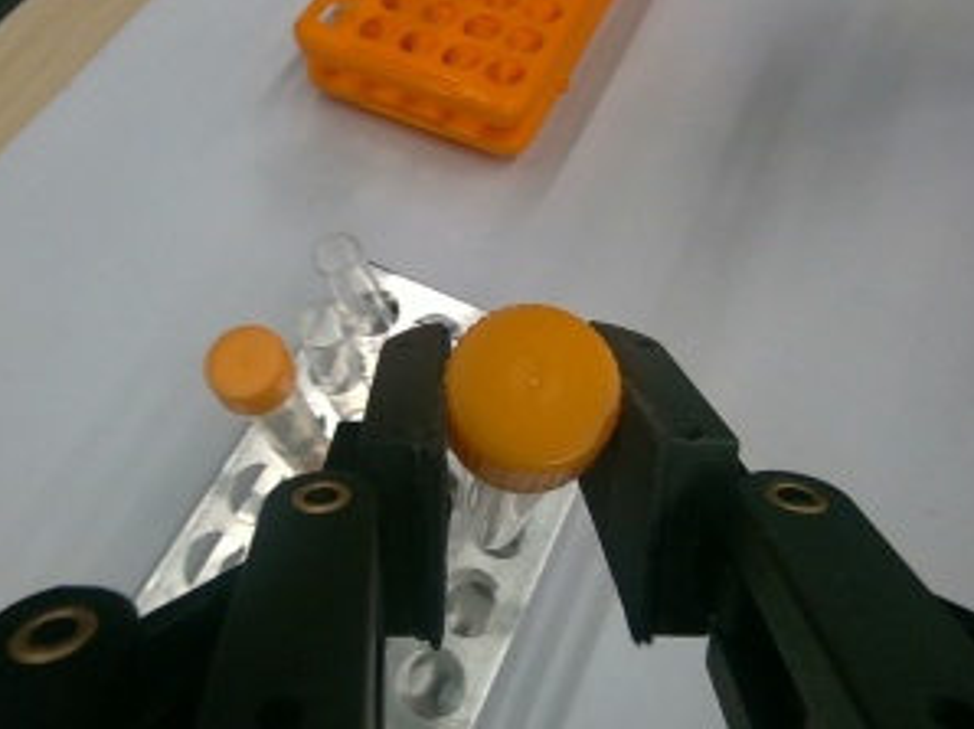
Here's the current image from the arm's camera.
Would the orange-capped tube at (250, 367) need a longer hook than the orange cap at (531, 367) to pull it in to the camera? Yes
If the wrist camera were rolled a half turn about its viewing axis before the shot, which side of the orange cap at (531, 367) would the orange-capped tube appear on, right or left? Right
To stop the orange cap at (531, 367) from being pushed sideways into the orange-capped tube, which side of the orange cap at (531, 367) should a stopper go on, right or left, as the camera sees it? Left
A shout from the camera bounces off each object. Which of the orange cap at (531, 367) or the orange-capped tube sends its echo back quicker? The orange cap
